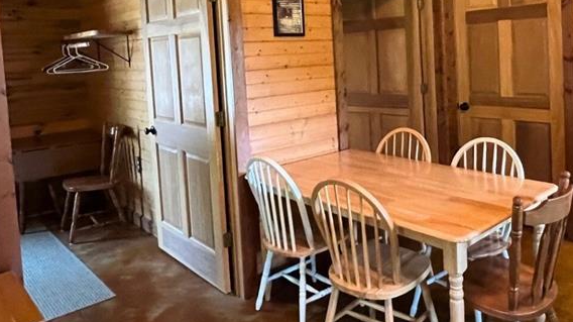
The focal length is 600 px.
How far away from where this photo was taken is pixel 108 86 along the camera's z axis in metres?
5.68

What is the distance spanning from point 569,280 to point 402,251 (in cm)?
134

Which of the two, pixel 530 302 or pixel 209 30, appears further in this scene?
pixel 209 30

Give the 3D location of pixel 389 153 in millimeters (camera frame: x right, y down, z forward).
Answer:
(801, -54, 4487)

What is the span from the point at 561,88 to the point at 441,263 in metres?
1.66

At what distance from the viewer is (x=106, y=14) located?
18.2 feet

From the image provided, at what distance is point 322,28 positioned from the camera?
3813mm

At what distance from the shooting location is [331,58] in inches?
153

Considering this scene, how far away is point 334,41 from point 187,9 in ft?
3.06

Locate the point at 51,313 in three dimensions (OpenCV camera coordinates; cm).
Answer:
(-133, 88, 361)

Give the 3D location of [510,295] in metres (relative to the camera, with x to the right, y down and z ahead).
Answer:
(0.85, 0.51, 2.15)

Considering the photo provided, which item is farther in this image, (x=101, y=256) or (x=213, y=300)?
(x=101, y=256)

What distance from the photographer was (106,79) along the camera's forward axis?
572 centimetres

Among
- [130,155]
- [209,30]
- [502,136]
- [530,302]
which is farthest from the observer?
[130,155]

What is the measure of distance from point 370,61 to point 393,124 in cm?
59

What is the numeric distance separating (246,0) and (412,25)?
1.65m

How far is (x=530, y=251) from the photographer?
3.75 m

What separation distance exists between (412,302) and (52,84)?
14.3 ft

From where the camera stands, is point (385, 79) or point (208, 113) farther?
point (385, 79)

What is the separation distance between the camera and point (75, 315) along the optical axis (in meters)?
3.55

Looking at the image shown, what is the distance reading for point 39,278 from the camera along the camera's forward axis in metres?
4.22

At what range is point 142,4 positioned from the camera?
14.2 feet

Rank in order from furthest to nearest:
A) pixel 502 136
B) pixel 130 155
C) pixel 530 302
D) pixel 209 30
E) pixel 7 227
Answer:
pixel 130 155 > pixel 502 136 > pixel 209 30 > pixel 7 227 > pixel 530 302
